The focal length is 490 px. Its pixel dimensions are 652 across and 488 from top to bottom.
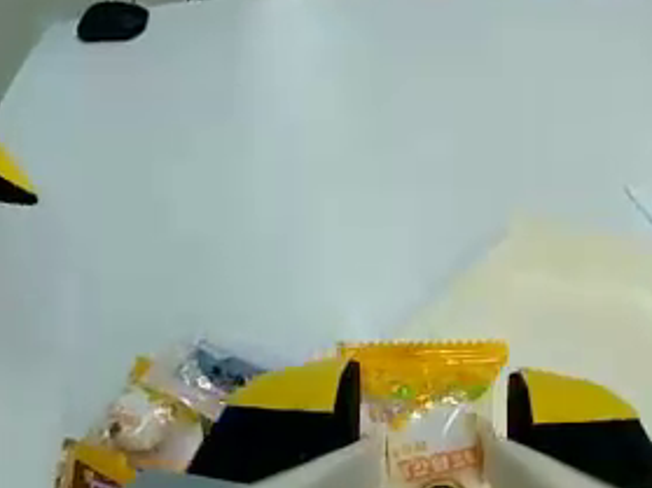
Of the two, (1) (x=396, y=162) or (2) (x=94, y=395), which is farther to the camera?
(1) (x=396, y=162)

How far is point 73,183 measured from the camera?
0.357 meters

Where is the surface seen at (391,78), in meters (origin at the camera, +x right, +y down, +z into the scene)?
(0.061, -0.157, 0.447)

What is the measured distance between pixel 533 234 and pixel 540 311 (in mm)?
47

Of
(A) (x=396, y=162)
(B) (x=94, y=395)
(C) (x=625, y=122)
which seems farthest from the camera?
(C) (x=625, y=122)

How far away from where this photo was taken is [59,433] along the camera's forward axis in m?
0.231

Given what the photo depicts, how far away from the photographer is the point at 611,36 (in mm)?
533

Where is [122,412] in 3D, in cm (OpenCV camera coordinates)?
(-10.4, 8.7, 22.3)

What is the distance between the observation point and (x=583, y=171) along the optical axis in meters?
0.357

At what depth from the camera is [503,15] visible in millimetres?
558

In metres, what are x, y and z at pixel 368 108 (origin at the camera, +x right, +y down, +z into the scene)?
(0.036, -0.117, 0.416)

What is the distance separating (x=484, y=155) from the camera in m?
0.372

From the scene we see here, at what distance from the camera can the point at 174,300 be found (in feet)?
0.955

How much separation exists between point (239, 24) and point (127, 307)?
0.379m

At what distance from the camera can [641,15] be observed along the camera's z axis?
1.969ft

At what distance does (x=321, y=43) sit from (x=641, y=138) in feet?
1.128

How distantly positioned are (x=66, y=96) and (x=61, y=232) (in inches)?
7.47

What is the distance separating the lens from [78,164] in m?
0.371

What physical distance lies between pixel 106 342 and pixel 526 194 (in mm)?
305

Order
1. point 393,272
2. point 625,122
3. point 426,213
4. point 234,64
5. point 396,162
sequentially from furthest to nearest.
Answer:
point 234,64 > point 625,122 > point 396,162 > point 426,213 > point 393,272

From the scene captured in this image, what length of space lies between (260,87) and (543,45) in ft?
1.096

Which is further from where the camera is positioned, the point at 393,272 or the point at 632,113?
the point at 632,113

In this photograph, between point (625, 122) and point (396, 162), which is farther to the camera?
point (625, 122)
